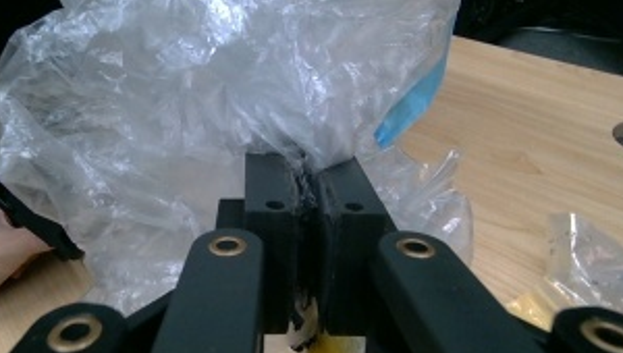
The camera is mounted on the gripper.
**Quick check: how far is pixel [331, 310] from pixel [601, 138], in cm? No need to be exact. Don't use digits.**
thirty-nine centimetres

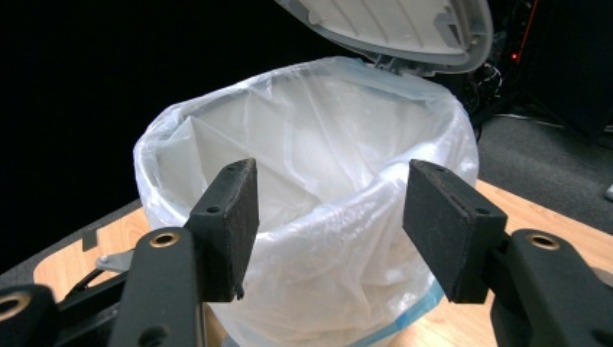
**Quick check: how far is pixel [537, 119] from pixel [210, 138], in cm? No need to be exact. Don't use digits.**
one hundred ninety-three centimetres

